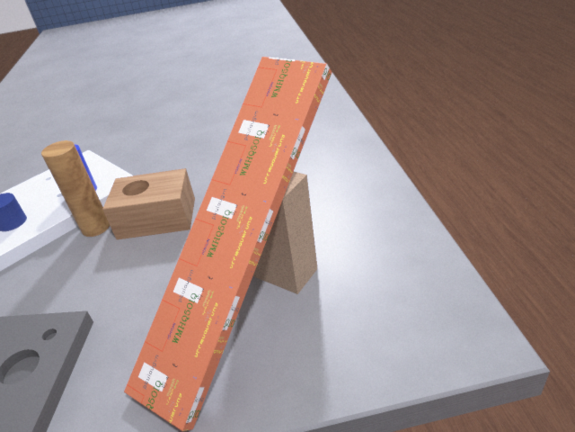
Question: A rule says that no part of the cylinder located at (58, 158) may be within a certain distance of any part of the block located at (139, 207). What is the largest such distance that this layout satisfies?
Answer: 1.2 cm

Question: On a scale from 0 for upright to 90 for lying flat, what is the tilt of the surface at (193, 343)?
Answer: 53 degrees

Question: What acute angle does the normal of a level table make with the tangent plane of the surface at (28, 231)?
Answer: 90 degrees

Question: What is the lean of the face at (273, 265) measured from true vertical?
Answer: 0 degrees

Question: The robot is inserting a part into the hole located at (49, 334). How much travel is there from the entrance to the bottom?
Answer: 0.5 cm

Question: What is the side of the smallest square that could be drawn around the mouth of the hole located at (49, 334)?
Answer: 1.0 cm

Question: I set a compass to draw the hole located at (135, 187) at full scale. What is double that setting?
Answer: 2.5 cm

